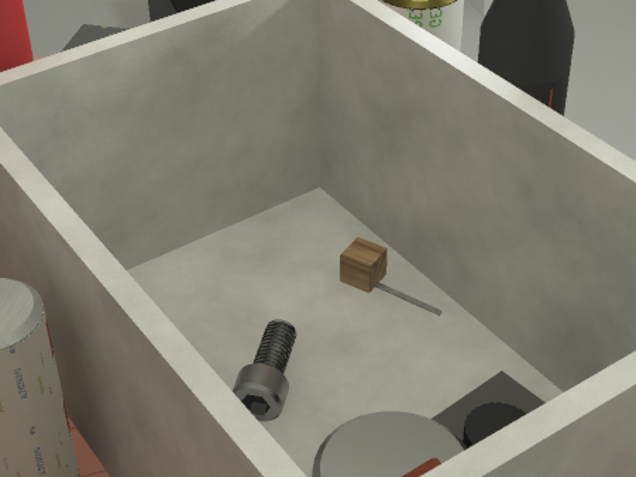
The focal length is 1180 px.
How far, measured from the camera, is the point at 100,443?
0.647 metres

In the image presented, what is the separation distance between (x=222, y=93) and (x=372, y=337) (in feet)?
0.603

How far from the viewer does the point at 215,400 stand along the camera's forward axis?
1.543ft

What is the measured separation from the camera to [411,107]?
71.8 cm

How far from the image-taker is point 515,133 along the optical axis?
0.642 meters

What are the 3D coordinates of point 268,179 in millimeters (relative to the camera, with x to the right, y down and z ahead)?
(-35, -41, 824)

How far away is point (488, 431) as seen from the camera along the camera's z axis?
0.638 meters

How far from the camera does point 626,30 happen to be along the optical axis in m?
2.546

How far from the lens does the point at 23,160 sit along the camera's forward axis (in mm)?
601

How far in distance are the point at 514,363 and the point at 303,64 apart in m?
0.241

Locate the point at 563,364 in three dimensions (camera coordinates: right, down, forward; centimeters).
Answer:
(14.2, 7.3, 68.8)

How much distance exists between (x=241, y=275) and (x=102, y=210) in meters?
0.103

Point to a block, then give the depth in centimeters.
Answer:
(363, 264), 75.6 centimeters

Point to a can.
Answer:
(9, 397)

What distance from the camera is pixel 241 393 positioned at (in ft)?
2.194
